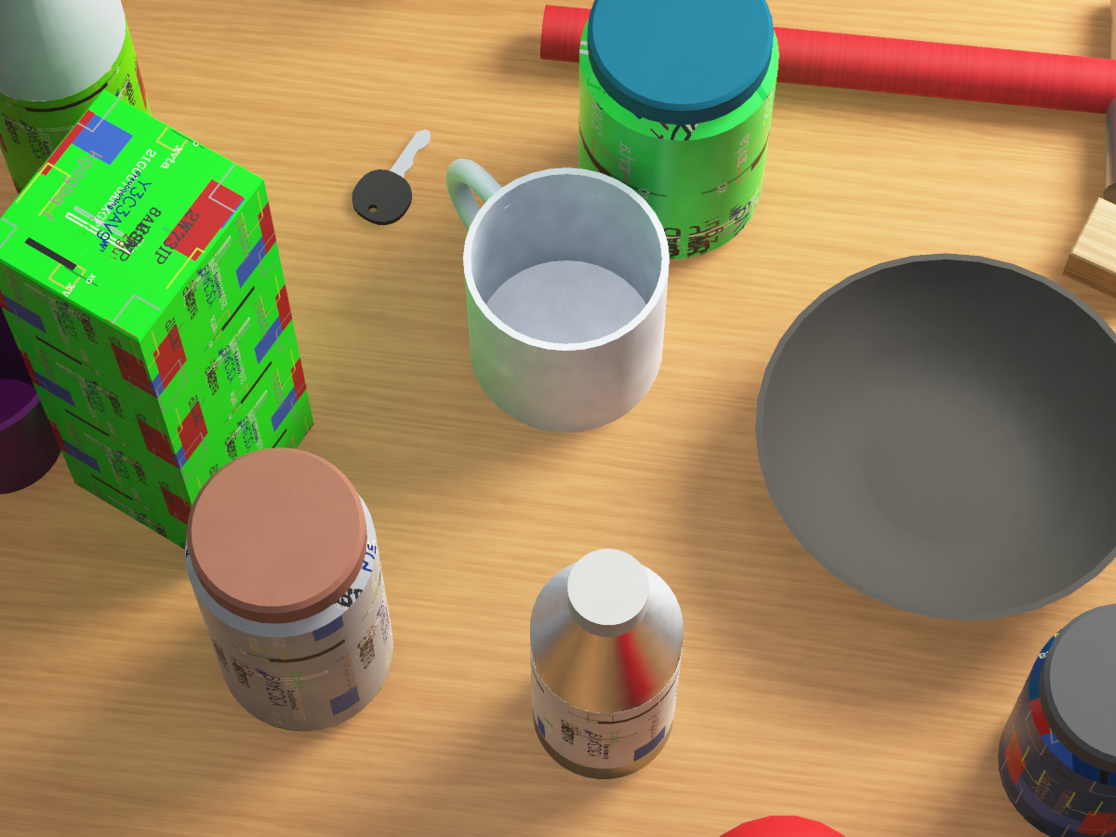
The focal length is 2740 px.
**Next, the distance between the box at <151, 312> and the mug at <562, 290>.
A. 0.469 metres B. 0.285 metres**
B

**Is the mug at <562, 290> in front of the jar at <290, 588>, as seen from the camera?
A. No B. Yes**
A

**Is the camera closer to the box at <151, 312> than to pixel <1108, 427>?
A. No B. Yes**
B

**What distance separates pixel <643, 374> from the camera?
A. 0.297 metres B. 1.174 metres C. 0.470 metres D. 0.743 metres**
B

**Between the jar at <290, 588> and pixel <762, 434>, how far is it?
A. 0.234 metres B. 0.504 metres**
A

